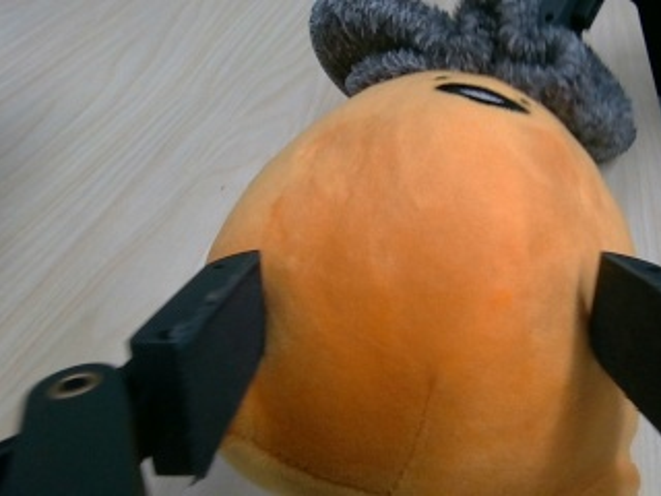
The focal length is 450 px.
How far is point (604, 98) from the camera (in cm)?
15.4
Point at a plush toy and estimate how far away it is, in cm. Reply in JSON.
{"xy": [428, 218], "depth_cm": 8.5}
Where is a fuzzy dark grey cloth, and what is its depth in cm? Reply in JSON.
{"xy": [383, 40], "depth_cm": 16.2}
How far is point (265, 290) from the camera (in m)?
0.091
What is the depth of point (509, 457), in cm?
8.4
